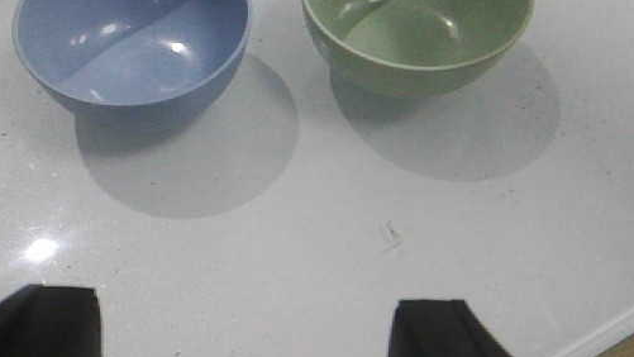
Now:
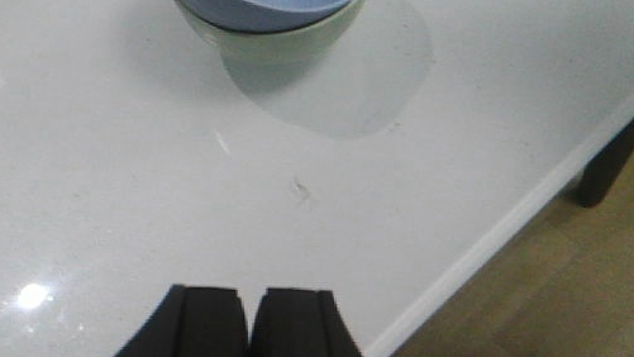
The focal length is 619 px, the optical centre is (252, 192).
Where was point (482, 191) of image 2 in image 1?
[595, 290]
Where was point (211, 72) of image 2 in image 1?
[317, 86]
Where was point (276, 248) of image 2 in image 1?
[351, 294]
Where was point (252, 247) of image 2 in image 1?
[325, 286]
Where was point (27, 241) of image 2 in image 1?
[86, 217]
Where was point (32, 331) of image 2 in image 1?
hidden
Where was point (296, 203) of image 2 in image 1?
[383, 250]
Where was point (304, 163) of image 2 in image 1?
[399, 209]
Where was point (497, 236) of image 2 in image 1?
[604, 344]
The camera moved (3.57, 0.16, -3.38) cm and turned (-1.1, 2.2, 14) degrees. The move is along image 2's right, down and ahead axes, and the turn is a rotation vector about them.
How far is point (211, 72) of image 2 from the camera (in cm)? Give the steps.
Same point in image 1: (317, 86)
Lens distortion: small
Corrected for the turn = (317, 86) rotated by (1.1, -2.2, -14) degrees = (264, 64)
Disparity in x = 264 - 211 = 53 px
Pixels from centre = 264 - 252 = 12 px
Depth = (focal length × move right - pixels from centre × move ahead) / disparity = (619 × 3.57 - 12 × (-3.38)) / 53 = (2209.83 - (-40.56)) / 53 = 2250.39 / 53 = 42.5 cm
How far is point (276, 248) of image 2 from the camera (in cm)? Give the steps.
Same point in image 1: (351, 294)
Lens distortion: small
Corrected for the turn = (351, 294) rotated by (1.1, -2.2, -14) degrees = (347, 258)
Disparity in x = 347 - 276 = 71 px
Pixels from centre = 347 - 252 = 95 px
Depth = (focal length × move right - pixels from centre × move ahead) / disparity = (619 × 3.57 - 95 × (-3.38)) / 71 = (2209.83 - (-321.1)) / 71 = 2530.93 / 71 = 35.6 cm
